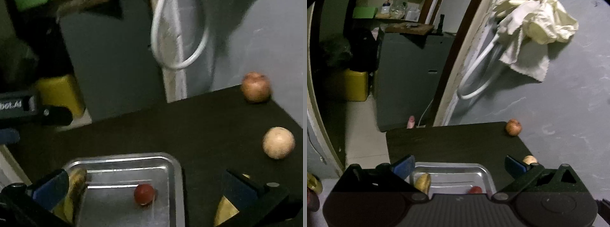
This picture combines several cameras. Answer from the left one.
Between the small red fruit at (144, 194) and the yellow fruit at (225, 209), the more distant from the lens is the small red fruit.
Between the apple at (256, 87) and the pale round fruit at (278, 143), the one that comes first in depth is the pale round fruit.
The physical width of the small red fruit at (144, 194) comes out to 3.3 cm.
